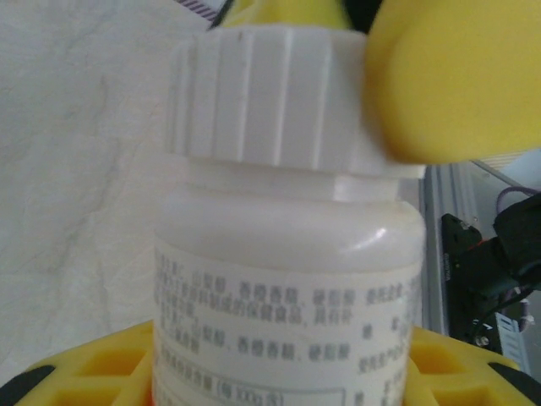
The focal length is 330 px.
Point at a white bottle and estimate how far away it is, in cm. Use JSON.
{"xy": [290, 243], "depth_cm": 4.7}
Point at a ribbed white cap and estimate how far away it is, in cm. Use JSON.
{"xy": [264, 95], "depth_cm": 4.7}
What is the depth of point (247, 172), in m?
0.050
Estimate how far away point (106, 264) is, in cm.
27.8
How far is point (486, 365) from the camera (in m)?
0.062
